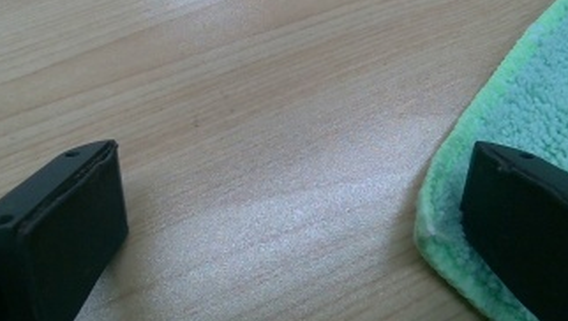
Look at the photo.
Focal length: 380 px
3 cm — is the spot at <99, 237> closer than that to the camera? (Y/N) -> N
For this image, determine the depth of the spot at <39, 157>. Give it in centimetres. Number only. -> 10.3
I want to know how far the spot at <96, 129> is from the spot at <39, 157>. Give it in centimetres. Number only. -> 1.7
What is the distance between the spot at <482, 189> and the spot at <99, 237>, measured point to point? Give it in centimetres. Number only. -> 8.1
Of the spot at <482, 189> and the spot at <96, 129>, which lies nearer to the camera? -> spot at <482, 189>
What's the length of the vector from the spot at <514, 87> to the spot at <150, 159>? Give it in centimetres. Number only. -> 10.3
